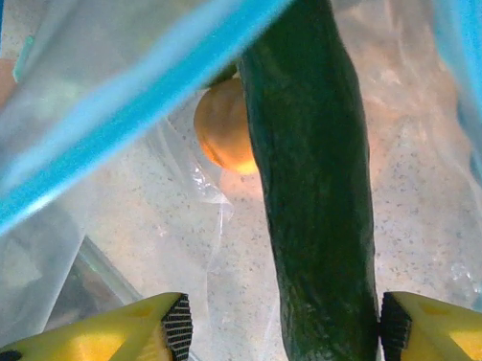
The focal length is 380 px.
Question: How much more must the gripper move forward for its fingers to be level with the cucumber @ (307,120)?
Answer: 0.012m forward.

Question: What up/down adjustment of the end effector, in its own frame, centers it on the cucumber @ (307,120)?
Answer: 0.046m up.

